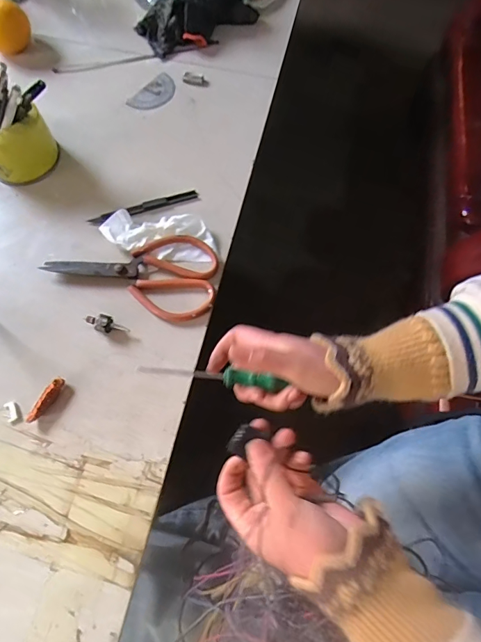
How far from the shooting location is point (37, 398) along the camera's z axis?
0.424m

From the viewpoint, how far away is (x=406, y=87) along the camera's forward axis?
106.4cm

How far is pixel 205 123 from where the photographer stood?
1.854ft

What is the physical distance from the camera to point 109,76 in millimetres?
580

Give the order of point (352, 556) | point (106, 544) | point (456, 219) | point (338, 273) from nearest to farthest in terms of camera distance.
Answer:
point (352, 556)
point (106, 544)
point (456, 219)
point (338, 273)

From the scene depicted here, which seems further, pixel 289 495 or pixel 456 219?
pixel 456 219

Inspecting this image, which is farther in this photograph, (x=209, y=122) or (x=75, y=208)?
(x=209, y=122)

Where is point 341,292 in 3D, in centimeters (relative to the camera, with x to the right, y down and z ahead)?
(26.8, -7.5, 106.1)

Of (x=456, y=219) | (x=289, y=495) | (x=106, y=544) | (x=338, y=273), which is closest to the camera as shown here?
(x=289, y=495)

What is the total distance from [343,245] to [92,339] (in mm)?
720

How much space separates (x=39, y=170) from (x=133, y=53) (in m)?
0.241

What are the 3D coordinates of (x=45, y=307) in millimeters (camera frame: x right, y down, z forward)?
(-223, -15, 458)

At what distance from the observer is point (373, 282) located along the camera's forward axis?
1.031 m

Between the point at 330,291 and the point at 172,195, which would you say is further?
the point at 330,291

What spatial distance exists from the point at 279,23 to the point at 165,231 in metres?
0.426

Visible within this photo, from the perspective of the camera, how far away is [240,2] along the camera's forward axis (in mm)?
596

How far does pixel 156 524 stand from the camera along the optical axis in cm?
58.6

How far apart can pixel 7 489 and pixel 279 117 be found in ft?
2.840

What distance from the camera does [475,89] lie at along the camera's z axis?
3.055ft

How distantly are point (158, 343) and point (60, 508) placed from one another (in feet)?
0.616

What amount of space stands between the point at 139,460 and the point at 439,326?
1.010ft

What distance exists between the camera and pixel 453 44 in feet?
2.718

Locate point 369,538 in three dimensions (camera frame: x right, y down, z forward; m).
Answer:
(0.086, 0.145, 0.265)
